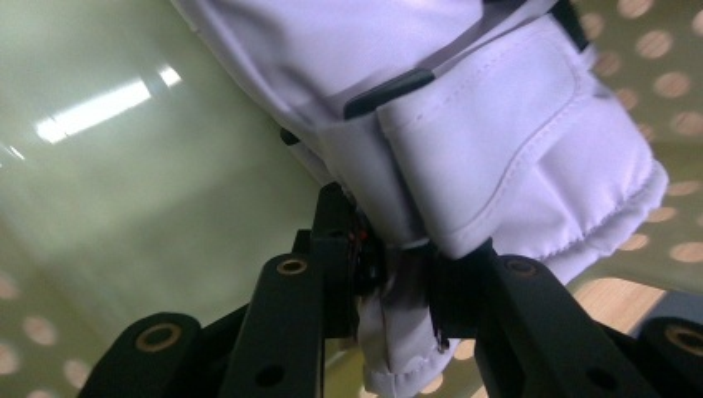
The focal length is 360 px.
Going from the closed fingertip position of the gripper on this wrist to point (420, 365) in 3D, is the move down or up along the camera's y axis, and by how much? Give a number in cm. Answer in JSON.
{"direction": "down", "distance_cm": 3.4}

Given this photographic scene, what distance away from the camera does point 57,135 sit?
11.0 cm

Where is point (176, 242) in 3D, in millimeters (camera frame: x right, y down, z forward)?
(-61, 15, 125)

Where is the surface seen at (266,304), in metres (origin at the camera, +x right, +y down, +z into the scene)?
(-0.015, 0.018, 0.062)

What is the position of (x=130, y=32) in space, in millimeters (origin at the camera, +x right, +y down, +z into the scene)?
(-72, -54, 116)

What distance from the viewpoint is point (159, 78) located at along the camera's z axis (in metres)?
0.12

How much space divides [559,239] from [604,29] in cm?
7.8

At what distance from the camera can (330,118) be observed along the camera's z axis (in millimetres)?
82

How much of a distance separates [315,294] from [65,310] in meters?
0.10

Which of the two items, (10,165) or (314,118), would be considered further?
(10,165)

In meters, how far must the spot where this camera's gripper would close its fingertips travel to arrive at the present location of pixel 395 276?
0.03

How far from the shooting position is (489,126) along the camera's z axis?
3.10 inches

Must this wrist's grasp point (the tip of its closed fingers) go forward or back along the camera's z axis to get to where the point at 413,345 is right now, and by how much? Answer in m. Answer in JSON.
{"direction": "back", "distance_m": 0.025}

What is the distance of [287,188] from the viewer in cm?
13.7

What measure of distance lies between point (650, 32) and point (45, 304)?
0.21 m

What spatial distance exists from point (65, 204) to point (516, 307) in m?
0.13

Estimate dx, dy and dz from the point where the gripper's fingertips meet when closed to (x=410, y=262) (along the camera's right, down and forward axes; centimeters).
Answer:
(0.4, 0.8, -2.7)

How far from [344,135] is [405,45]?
1.05 inches

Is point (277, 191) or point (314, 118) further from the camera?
point (277, 191)

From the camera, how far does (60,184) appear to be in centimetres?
11.1

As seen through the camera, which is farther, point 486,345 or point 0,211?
point 0,211

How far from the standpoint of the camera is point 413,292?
8.7cm

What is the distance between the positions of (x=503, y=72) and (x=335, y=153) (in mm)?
43

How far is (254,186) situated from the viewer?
0.438 ft

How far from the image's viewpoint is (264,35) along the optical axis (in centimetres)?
7.7
